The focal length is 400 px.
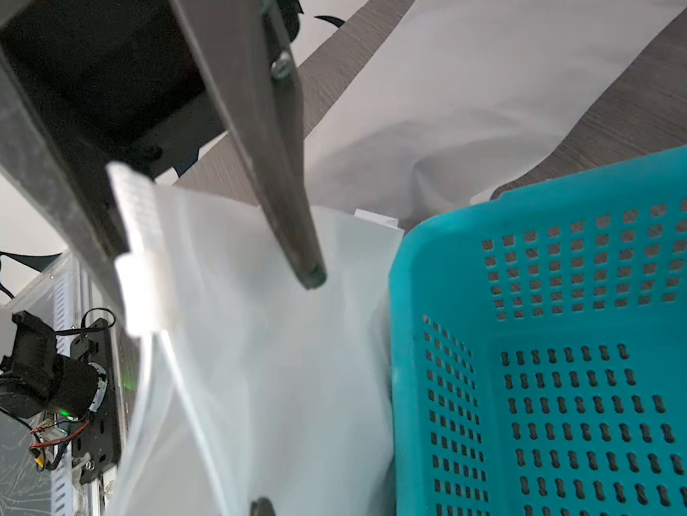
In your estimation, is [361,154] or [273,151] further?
[361,154]

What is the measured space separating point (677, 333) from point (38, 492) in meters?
0.63

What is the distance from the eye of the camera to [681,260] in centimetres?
25.1

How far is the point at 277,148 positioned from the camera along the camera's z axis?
87mm

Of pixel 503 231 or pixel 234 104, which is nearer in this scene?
pixel 234 104

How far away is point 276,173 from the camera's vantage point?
0.280 feet

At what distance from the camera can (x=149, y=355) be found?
0.08m

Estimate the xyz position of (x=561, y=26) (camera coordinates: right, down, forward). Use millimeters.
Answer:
(187, -191, 422)

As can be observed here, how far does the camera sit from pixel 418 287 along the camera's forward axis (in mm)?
244

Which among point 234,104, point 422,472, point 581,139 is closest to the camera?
point 234,104

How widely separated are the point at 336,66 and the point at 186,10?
1.608 ft

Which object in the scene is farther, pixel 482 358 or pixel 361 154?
pixel 361 154

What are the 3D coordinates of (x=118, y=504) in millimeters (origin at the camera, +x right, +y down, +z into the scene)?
(-45, 46, 70)

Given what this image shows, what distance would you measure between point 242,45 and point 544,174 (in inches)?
12.99

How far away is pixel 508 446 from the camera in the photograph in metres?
0.28

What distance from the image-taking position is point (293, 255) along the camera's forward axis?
88 mm

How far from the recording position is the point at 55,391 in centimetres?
37.5

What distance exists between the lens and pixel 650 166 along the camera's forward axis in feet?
0.73

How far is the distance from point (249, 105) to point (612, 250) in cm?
23.1

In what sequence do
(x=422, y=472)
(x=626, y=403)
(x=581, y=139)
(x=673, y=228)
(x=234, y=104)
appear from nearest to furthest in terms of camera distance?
(x=234, y=104), (x=422, y=472), (x=673, y=228), (x=626, y=403), (x=581, y=139)

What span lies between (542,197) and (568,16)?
273mm

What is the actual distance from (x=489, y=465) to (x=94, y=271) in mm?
263

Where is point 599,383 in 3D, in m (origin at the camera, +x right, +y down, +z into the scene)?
(0.153, 0.074, 0.279)
